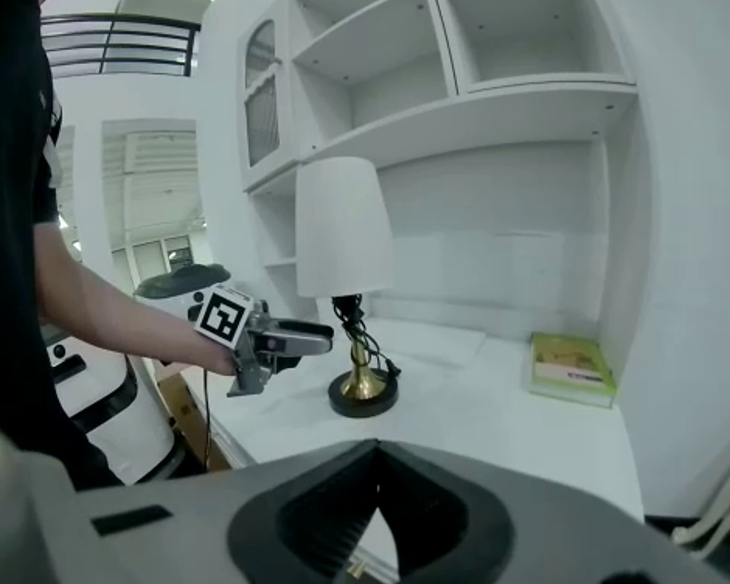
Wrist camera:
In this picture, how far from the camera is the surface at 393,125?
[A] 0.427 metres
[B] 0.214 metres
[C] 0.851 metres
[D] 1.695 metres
A
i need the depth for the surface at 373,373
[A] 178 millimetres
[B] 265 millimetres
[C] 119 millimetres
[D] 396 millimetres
D
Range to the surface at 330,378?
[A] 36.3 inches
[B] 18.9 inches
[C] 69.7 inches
B
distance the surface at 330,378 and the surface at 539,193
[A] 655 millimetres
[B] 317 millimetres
A
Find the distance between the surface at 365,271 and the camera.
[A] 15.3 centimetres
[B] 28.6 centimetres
B
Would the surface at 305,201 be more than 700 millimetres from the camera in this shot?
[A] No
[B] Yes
A
